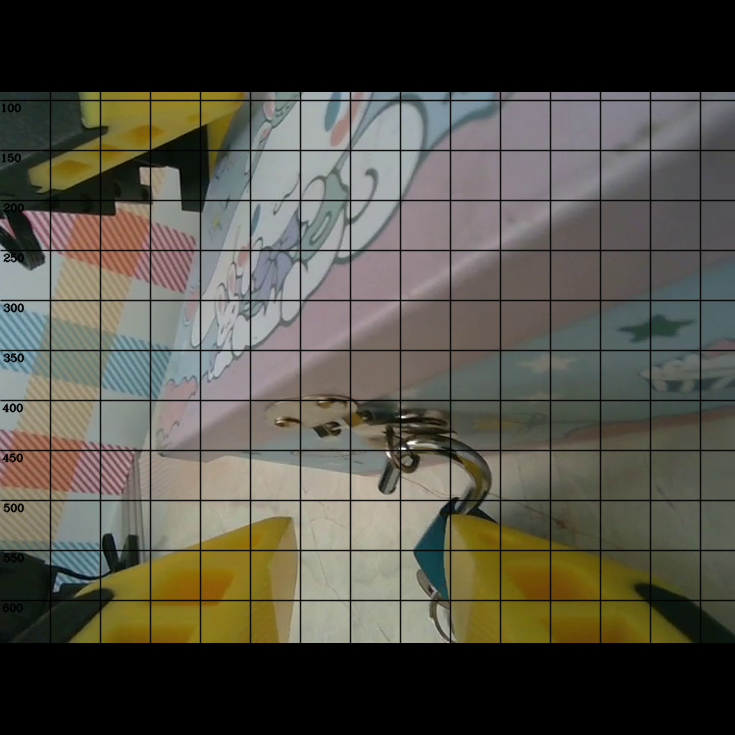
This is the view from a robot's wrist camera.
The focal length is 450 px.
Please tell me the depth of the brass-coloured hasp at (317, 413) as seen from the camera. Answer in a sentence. The camera is 0.083 m from the brass-coloured hasp at (317, 413).
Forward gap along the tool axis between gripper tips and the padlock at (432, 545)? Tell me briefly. 0.009 m.
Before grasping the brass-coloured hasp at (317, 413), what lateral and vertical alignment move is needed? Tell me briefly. 0.010 m to the left and 0.028 m up, roughly.
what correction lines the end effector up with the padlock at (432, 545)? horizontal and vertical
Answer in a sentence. 0.015 m to the right and 0.012 m down should do it.
